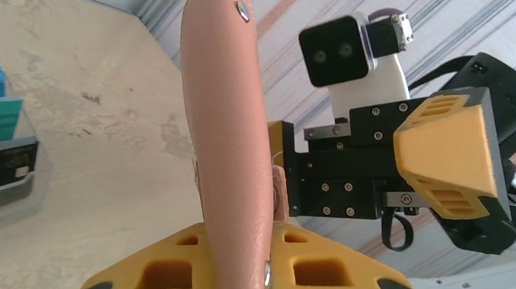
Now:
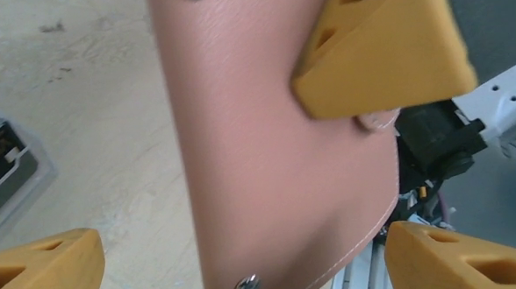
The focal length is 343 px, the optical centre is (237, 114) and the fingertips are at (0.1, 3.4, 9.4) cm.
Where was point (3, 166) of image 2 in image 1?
[9, 177]
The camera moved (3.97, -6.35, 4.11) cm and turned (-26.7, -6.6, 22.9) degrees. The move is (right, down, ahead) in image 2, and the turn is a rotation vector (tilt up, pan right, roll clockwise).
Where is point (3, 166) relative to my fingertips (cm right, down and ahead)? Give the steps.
Match in image 1: (9, 177)
Lens distortion: small
Without the rotation = (9, 177) rotated by (26.7, 6.6, -22.9) degrees = (75, 90)
Shift in y = 90 - 166 = -76 px
Pixels from centre = 90 - 114 = -24 px
Depth = (focal length * move down - pixels from centre * move ahead) / shift = (343 * (-6.35) - (-24) * 4.11) / (-76) = (-2178.05 - (-98.64)) / (-76) = -2079.41 / (-76) = 27.4 cm
Right of the camera ≈ -19.0 cm
Down from the camera ≈ 4.3 cm
From the fingertips = (right, down, depth) - fingertips = (-19.0, 4.3, 27.4) - (0.1, 3.4, 9.4) = (-19.1, 0.9, 18.0) cm
Between the fingers? no
